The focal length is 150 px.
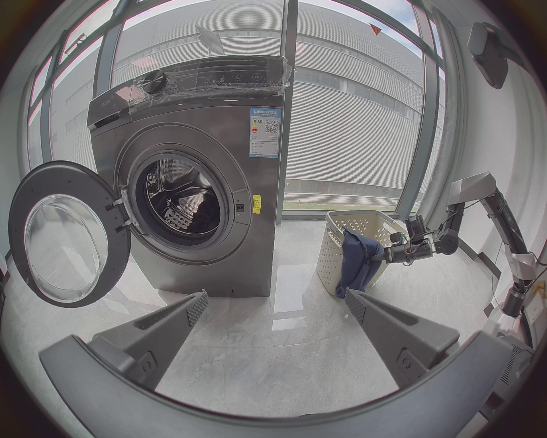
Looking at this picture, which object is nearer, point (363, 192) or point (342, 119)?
point (342, 119)

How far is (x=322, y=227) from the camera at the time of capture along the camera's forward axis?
3.926 ft

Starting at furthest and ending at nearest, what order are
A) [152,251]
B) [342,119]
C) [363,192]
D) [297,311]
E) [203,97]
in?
[363,192] > [342,119] > [297,311] > [152,251] > [203,97]

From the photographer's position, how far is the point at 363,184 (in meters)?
1.26

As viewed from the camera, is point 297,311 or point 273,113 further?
point 297,311

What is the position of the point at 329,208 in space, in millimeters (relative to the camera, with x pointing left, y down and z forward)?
(-537, -95, 1354)

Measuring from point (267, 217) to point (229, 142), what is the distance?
0.21 metres

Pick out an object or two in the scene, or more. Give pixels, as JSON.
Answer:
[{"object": "drum", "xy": [183, 199]}]

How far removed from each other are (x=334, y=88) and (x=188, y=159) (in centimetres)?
117.8

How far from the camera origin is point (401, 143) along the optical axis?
1.07m

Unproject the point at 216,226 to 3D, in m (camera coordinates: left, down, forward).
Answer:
(0.210, 0.028, 0.529)

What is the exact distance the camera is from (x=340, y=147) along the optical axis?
42.07 inches

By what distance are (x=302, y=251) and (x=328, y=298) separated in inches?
13.62

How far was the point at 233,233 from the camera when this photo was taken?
0.43 meters

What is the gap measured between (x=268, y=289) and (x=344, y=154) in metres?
1.15

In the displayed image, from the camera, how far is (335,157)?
3.636ft

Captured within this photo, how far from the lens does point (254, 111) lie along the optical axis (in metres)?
0.27

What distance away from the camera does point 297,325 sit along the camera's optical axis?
53.1 cm
